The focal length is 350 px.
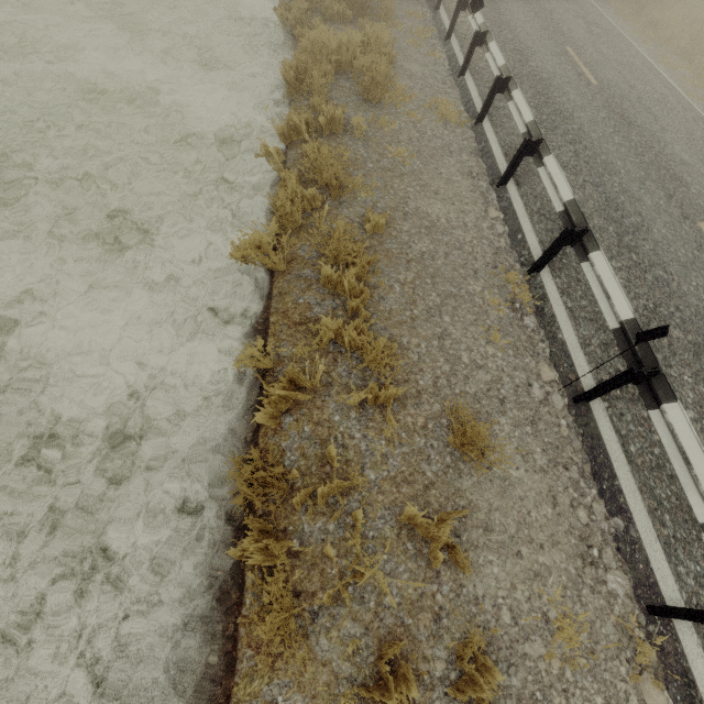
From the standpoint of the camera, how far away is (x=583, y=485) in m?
3.71

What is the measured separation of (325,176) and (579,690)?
235 inches

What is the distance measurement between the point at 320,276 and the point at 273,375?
1.46 metres

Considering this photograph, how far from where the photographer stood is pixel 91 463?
3453 millimetres

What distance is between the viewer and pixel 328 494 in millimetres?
3125

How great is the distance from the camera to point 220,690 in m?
2.63

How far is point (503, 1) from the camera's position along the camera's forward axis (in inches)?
443

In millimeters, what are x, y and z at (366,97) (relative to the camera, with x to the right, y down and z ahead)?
(289, -4951, 6844)

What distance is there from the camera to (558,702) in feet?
9.07

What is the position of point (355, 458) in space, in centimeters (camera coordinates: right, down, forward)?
(4, 102, 338)

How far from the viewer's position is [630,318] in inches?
152

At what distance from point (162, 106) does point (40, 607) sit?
7.64 m

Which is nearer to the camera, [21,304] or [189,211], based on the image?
[21,304]

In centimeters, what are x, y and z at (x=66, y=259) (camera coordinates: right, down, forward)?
(-371, -121, 457)

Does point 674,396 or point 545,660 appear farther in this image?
point 674,396

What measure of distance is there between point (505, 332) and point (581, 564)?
260cm

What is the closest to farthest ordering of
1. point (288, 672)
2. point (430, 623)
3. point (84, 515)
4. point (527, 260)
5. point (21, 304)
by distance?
1. point (288, 672)
2. point (430, 623)
3. point (84, 515)
4. point (21, 304)
5. point (527, 260)

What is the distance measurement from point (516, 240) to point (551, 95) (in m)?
5.42

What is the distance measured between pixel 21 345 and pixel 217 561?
10.7 ft

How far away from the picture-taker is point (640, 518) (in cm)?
349

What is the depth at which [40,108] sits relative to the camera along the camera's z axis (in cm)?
596

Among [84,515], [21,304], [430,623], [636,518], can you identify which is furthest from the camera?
[21,304]

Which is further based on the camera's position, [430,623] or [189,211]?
[189,211]
